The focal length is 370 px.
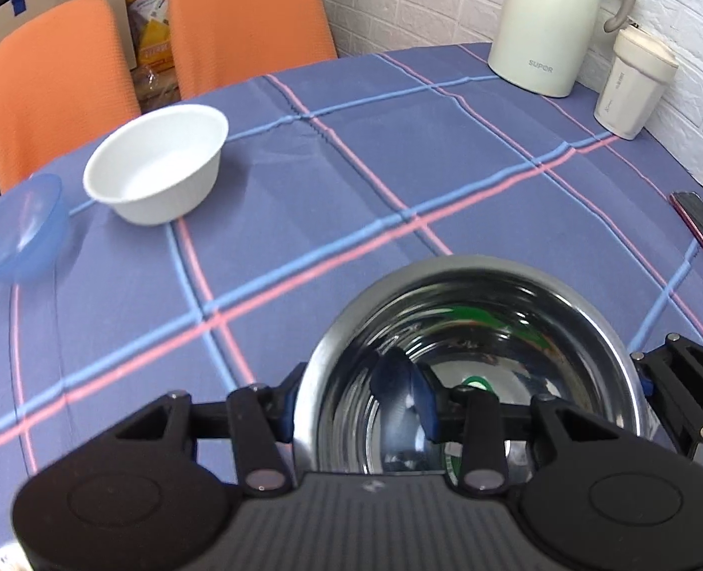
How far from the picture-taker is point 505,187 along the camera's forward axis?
0.273m

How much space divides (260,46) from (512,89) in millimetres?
562

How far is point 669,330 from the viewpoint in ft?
0.658

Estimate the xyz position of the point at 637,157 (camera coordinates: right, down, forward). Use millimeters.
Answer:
(341, -155, 331)

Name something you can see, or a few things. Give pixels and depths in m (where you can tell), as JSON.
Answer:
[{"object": "white bowl", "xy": [158, 164], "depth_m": 0.260}, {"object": "blue bowl", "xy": [18, 229]}]

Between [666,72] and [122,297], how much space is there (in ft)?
1.840

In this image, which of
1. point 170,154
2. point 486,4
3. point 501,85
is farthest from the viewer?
point 486,4

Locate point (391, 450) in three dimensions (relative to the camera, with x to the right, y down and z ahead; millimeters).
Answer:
(15, 66, 139)

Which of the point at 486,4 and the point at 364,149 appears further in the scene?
the point at 486,4

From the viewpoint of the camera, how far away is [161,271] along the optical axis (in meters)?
0.216

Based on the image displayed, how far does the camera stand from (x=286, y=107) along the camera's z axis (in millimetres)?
324

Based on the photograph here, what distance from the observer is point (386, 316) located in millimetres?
131

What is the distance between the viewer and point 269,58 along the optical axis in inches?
27.40

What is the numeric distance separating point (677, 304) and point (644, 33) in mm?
318

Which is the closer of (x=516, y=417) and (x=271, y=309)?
(x=516, y=417)

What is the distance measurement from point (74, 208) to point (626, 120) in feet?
1.949

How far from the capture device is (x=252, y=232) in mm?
236

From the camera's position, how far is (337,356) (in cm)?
11.3
